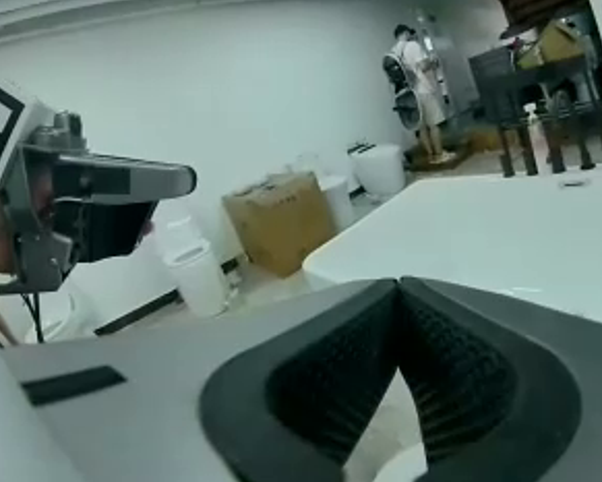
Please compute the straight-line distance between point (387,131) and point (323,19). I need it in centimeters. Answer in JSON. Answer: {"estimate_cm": 177}
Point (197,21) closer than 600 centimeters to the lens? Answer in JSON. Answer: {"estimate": true}
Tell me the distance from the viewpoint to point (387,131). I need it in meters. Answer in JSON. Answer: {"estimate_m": 4.04}
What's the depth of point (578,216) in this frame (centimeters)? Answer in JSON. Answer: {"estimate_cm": 67}
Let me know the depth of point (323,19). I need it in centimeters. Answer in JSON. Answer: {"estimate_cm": 328}
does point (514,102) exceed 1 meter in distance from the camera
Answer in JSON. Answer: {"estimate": true}
